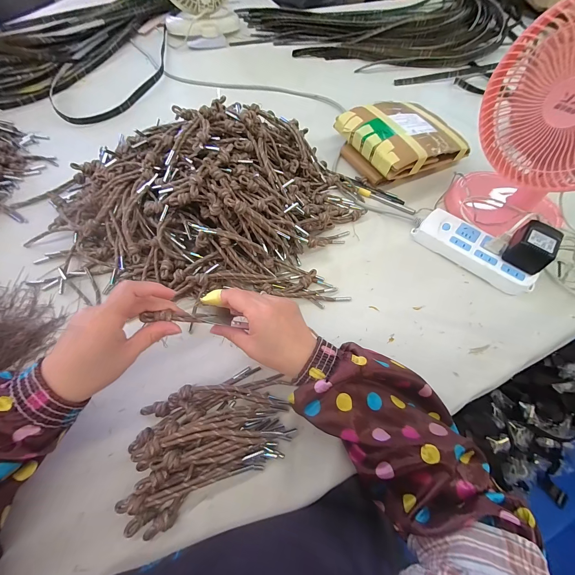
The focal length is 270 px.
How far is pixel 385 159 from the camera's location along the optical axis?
1.616 feet

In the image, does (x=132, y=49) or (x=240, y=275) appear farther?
(x=132, y=49)

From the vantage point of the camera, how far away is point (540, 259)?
0.40 m

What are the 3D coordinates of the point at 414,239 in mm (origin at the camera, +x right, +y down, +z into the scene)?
(224, -84, 479)

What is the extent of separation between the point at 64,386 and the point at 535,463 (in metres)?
1.15

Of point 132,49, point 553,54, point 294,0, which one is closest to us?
point 553,54

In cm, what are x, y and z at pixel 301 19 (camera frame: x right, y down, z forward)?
(4.6, -89.4, 90.7)

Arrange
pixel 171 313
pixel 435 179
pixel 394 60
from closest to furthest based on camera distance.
pixel 171 313
pixel 435 179
pixel 394 60

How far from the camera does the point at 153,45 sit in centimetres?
78.4

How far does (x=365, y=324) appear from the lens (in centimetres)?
39.5

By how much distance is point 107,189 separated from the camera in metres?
0.41

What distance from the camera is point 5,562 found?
0.26 m

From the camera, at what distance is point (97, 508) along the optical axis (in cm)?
27.7

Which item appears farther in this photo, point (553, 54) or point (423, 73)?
point (423, 73)

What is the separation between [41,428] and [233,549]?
18.9cm

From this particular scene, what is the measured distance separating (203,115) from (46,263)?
13.01 inches

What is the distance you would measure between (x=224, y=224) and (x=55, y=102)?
0.57 meters

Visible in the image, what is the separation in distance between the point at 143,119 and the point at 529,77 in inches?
28.20

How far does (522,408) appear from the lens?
0.81m

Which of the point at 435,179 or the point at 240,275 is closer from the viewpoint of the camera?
the point at 240,275

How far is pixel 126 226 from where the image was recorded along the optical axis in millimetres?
394

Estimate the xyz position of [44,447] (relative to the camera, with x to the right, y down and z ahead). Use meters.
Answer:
(-0.197, 0.130, 0.221)

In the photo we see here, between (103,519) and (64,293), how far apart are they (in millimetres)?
289
